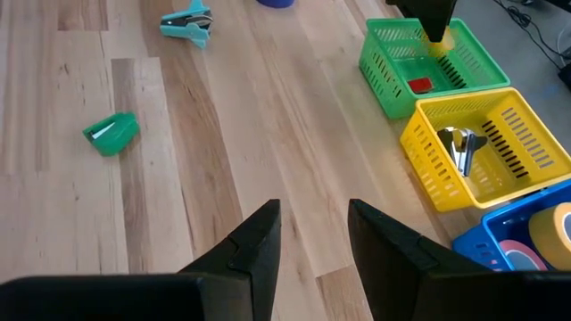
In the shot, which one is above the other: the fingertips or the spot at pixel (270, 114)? the spot at pixel (270, 114)
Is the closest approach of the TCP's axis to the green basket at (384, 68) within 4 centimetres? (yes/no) no
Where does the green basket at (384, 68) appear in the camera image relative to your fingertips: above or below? above
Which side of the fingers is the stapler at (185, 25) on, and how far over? 12.4 centimetres to the left
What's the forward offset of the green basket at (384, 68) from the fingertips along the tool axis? 23.5 centimetres
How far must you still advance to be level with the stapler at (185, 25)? 24.1 centimetres
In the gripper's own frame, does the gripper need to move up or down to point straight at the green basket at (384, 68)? up
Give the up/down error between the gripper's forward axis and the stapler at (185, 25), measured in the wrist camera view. 8.4 centimetres up
